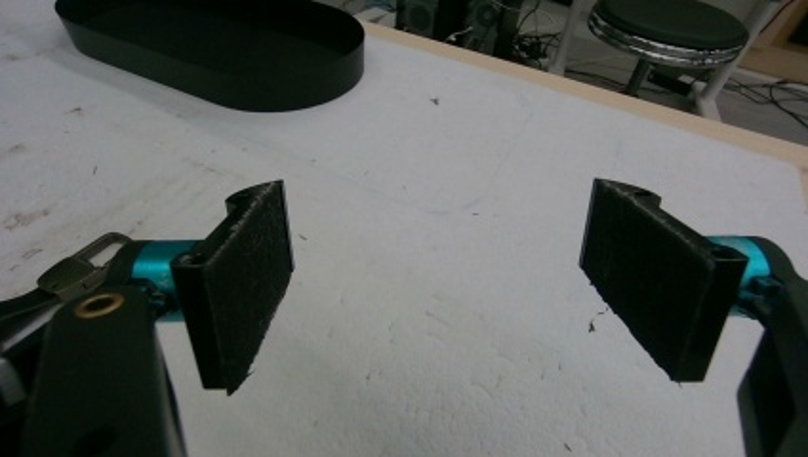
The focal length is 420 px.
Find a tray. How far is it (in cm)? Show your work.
Pixel: (218, 48)
Opposite edges: (88, 56), (363, 56)
Apparent span = 363 − 88 = 275 px
Real span ≈ 24.3 cm
Depth = focal length × real span ÷ apparent span = 420 × 24.3 ÷ 275 = 37.1 cm
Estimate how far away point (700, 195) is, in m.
0.280
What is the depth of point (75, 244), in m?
0.221
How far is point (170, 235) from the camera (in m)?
0.229
